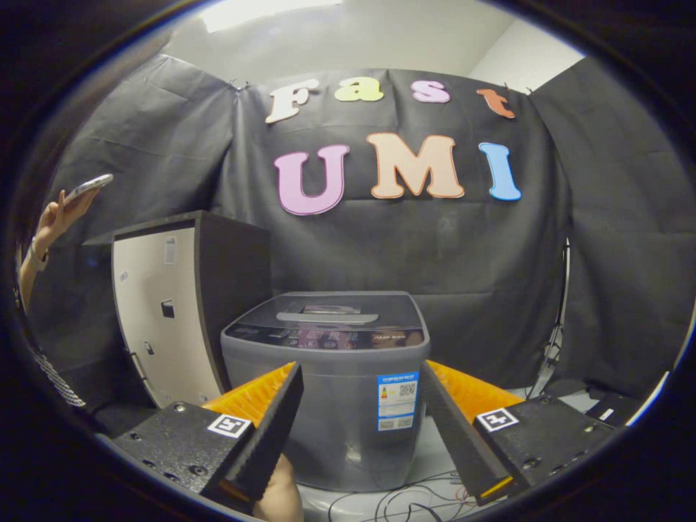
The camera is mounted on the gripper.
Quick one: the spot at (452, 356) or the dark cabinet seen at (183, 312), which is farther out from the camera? the spot at (452, 356)
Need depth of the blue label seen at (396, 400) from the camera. around 12.3 in
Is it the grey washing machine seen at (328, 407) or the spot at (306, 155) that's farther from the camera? the spot at (306, 155)
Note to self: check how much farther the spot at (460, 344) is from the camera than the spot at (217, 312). around 13.8 in
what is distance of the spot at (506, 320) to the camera around 28.5 in
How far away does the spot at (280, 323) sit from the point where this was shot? around 17.1 in
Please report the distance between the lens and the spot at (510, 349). around 28.5 in
